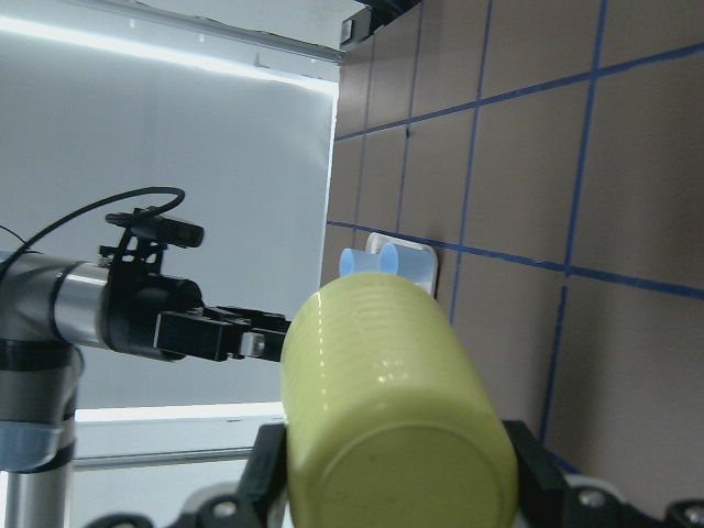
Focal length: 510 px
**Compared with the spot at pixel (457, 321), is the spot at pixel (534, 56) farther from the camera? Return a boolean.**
False

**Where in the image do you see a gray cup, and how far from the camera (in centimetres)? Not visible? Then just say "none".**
none

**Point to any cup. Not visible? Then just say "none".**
(384, 408)

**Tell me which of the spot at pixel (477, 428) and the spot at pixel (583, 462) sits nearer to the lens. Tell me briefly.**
Pretty sure it's the spot at pixel (477, 428).

